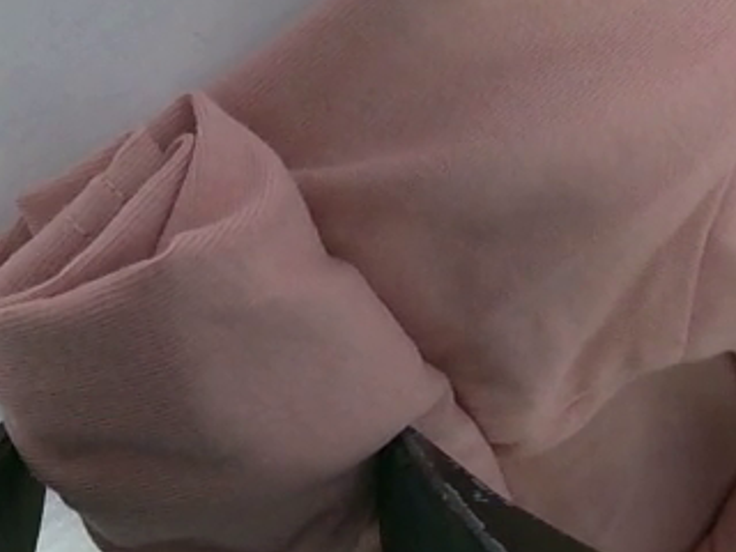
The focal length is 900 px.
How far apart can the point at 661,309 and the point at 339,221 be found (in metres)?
0.061

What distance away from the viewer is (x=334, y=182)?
0.143m

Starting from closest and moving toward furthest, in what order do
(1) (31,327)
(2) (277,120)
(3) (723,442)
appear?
1. (1) (31,327)
2. (2) (277,120)
3. (3) (723,442)

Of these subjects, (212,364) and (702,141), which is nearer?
(212,364)

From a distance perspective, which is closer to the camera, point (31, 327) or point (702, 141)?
point (31, 327)

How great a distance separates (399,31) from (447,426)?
65mm

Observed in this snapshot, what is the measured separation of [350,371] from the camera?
0.445 ft

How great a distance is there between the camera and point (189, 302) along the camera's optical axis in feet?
0.387

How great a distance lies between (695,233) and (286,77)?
7.5 cm

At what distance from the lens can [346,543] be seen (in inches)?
5.83

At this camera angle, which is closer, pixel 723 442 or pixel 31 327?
pixel 31 327

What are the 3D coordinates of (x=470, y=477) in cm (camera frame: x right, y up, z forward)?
(1.3, -2.6, 11.9)

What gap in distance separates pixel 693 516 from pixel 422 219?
111 millimetres

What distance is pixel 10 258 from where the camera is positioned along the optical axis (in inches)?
4.65

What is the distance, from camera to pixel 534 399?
0.540 feet

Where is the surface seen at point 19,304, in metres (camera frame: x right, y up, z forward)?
(-0.046, -0.004, 0.114)

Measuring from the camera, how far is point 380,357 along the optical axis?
0.140 meters

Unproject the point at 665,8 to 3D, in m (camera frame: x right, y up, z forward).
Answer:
(0.045, 0.041, 0.148)

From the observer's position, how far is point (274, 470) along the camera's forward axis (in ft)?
0.436

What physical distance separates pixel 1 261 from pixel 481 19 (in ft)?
0.264

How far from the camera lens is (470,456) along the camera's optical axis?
0.529 ft

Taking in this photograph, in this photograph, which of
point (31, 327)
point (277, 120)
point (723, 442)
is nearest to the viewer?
point (31, 327)
